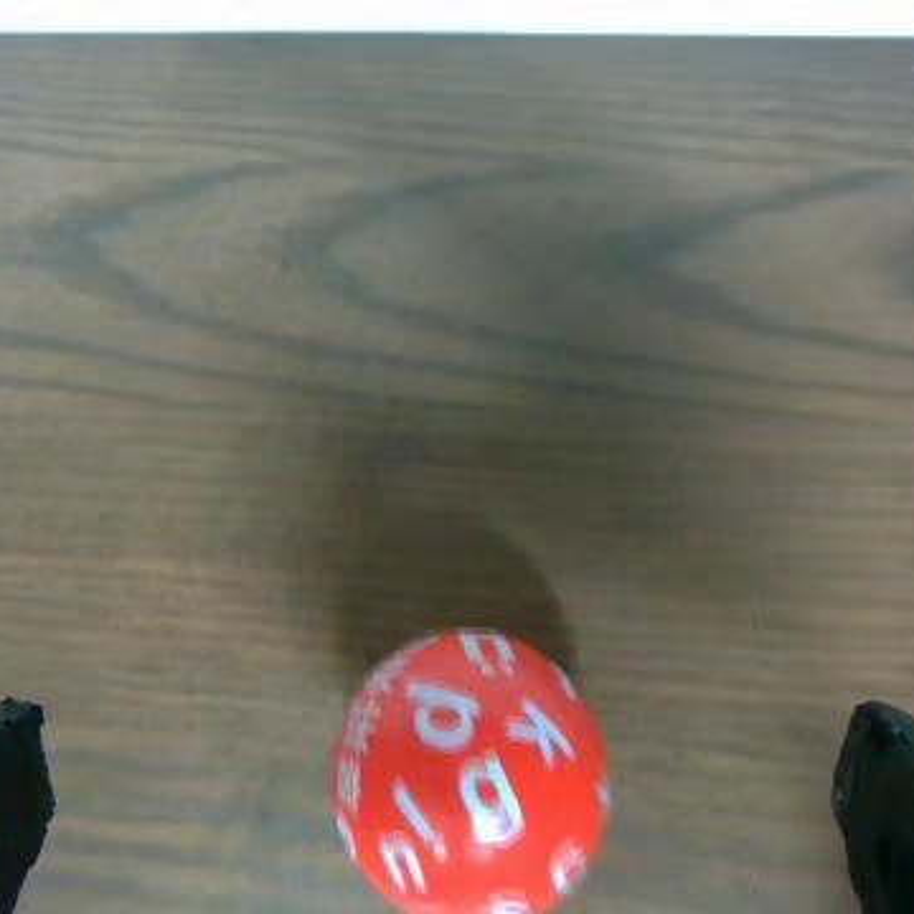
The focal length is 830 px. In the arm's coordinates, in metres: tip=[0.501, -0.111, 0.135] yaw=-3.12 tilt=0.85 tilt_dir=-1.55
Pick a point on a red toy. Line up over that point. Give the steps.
Red toy: at (470, 778)
Going straight down, the gripper lands at: (425, 770)
Offset right in the image ≈ 0.009 m
Offset up in the image ≈ -0.001 m
Image right, in the arm's axes = (cos(yaw), sin(yaw)) = (cos(-3.12), sin(-3.12)) = (-1.000, -0.022)
Image up, in the arm's axes = (-sin(yaw), cos(yaw)) = (0.022, -1.000)
Move = offset right × image right + offset up × image up = 0.009 × (-1.000, -0.022) + (-0.001) × (0.022, -1.000) = (-0.009, 0.001) m
Target = tip + move = (0.501, -0.111) + (-0.009, 0.001) = (0.492, -0.110) m
Distance to move = √((-0.009)² + 0.001²) = 0.009 m
Lined up before moving (within 0.02 m)? 0.009 < 0.02, so yes
